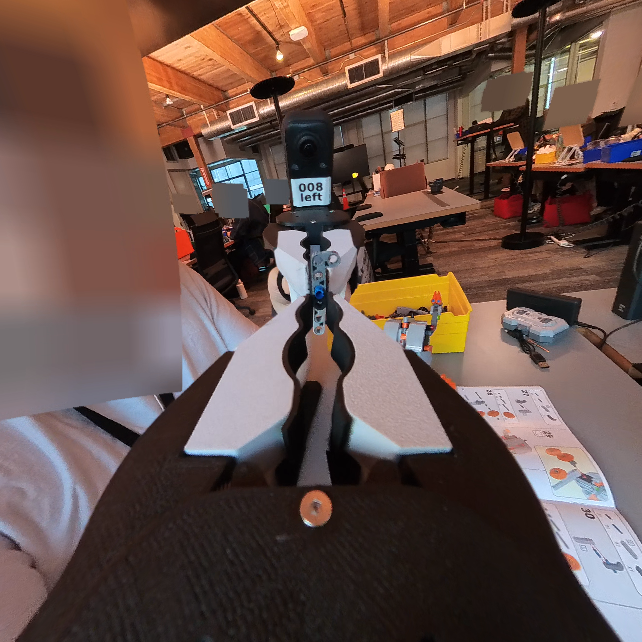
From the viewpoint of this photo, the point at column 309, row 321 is five inches away.
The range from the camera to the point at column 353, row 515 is two inches.
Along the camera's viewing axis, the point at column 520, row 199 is one hundred forty-seven inches out.
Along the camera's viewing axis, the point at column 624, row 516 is eleven inches out.
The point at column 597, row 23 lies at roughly one hundred eighty inches from the camera.
